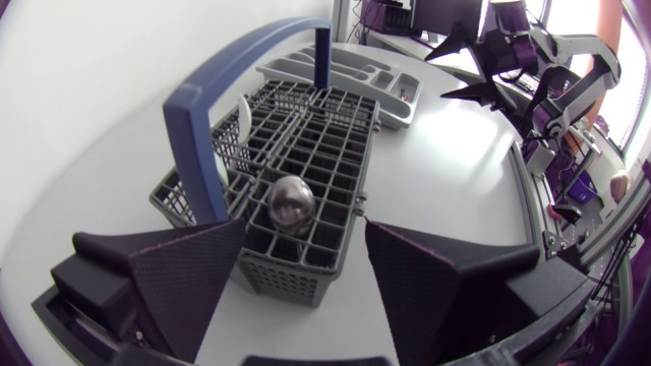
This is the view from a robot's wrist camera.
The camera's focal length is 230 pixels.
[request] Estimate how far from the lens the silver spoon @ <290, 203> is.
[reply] 4.7 inches
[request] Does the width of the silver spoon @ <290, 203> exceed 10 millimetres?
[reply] yes
